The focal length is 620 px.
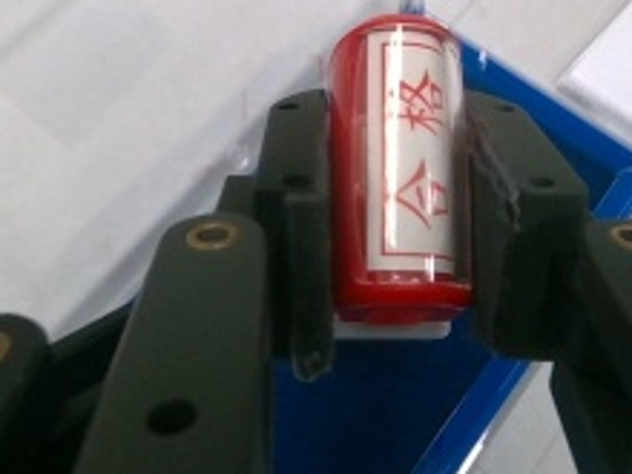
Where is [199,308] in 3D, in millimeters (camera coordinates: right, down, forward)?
(-12, 8, 67)

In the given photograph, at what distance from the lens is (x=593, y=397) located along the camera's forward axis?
0.249 feet

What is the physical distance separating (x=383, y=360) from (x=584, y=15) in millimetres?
128

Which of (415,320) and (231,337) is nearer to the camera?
(231,337)

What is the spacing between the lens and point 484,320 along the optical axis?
93 mm

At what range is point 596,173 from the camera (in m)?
0.158

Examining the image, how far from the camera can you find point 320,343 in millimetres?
92

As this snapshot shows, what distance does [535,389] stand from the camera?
15.5 cm

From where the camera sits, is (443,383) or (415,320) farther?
(443,383)

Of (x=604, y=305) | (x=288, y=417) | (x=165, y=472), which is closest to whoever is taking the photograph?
(x=165, y=472)

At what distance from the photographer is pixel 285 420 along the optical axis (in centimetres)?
14.2

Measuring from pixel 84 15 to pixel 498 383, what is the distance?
162mm

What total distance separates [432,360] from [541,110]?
0.241ft

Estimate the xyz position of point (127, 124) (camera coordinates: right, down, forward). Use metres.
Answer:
(-0.055, -0.033, 0.182)

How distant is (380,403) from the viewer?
0.143m

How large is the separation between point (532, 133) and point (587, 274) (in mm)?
30

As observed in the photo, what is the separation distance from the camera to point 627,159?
6.17 inches

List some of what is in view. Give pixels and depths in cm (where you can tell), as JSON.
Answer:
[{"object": "clear lid", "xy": [70, 76]}, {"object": "blue tray", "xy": [372, 449], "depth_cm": 14.0}, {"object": "red stamp", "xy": [397, 182], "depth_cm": 9.7}]
